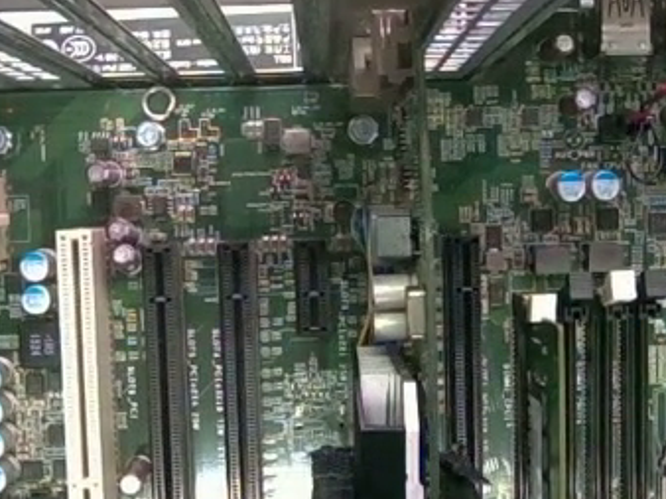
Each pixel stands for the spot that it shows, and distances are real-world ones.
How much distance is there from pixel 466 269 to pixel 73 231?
0.346 feet

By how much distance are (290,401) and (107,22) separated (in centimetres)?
11.6

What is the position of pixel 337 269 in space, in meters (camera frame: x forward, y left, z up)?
(0.217, -0.001, -0.005)

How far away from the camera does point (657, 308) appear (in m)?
0.20

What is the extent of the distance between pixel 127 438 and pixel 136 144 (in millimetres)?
81

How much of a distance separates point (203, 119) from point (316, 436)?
94 mm

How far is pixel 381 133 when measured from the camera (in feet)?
0.71

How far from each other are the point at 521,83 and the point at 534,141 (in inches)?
0.65

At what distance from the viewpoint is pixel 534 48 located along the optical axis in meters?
0.21

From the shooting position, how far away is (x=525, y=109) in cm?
21.4

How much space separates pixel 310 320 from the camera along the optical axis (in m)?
0.21

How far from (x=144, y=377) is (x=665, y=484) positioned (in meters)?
0.15

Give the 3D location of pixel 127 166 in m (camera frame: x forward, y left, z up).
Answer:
(0.216, 0.057, 0.023)

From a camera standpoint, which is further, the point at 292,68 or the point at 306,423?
the point at 306,423

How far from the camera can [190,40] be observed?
16.7 cm

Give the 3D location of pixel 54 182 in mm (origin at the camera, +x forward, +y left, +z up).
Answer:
(216, 77, 19)

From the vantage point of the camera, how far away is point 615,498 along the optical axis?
22.0 cm

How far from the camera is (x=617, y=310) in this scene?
0.679 ft

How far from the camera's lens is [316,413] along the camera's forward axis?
21.9 cm
